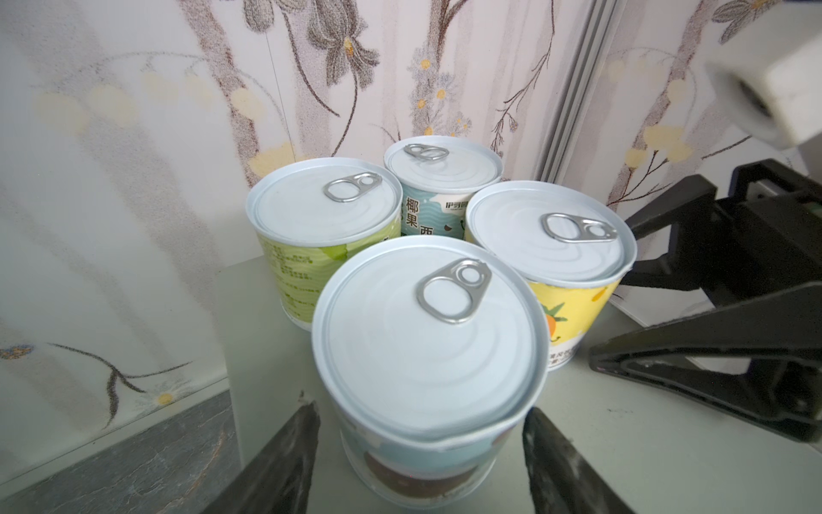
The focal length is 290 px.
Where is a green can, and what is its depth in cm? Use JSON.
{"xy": [325, 222], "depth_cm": 13.1}
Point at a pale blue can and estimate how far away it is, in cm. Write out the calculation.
Location: (427, 355)
Endpoints: (332, 401), (547, 329)
Size in the image = √((547 − 332)² + (401 − 329)²) = 227 px
Real size ≈ 6.7 cm
Distance = focal length × real size / size in the image = 290 × 6.7 / 227 = 8.6 cm
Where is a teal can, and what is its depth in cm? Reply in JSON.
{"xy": [440, 177], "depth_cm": 16.6}
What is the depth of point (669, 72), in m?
0.511
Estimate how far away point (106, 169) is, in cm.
30.3
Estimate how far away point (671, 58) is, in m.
0.503
